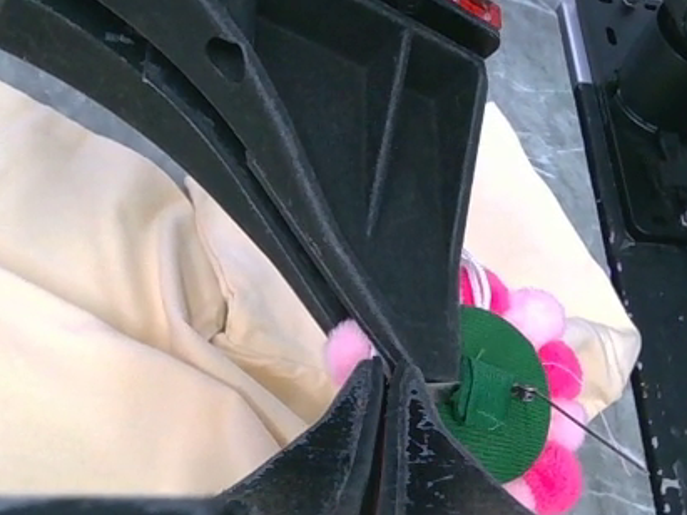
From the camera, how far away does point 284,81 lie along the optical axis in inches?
6.27

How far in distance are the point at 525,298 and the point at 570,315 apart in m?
0.20

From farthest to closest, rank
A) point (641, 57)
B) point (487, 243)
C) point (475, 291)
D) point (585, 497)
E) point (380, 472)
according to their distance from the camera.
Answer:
point (641, 57), point (487, 243), point (585, 497), point (475, 291), point (380, 472)

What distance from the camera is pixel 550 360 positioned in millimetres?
173

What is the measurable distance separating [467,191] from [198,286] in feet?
0.65

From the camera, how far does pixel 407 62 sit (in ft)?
0.54

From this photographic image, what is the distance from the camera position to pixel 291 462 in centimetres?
9.1

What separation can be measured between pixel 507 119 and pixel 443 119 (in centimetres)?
27.2

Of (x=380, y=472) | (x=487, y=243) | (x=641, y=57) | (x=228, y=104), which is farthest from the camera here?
(x=641, y=57)

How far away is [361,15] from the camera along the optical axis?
0.16 meters

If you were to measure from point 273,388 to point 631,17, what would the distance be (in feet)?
1.17

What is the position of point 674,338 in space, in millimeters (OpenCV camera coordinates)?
(177, 43, 368)

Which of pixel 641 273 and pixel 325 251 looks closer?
pixel 325 251

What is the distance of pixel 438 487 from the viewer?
81 millimetres

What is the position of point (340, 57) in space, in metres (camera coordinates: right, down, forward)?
(0.000, -0.046, 0.169)

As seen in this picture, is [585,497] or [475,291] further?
[585,497]

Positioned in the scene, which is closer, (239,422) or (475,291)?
(475,291)

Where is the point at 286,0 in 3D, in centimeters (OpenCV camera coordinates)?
(-1.1, -5.4, 15.7)

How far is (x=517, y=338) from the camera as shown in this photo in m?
0.17

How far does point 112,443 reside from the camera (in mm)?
302

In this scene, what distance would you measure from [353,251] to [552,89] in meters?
0.34

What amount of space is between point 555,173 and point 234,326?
0.21m

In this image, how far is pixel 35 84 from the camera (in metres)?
0.40
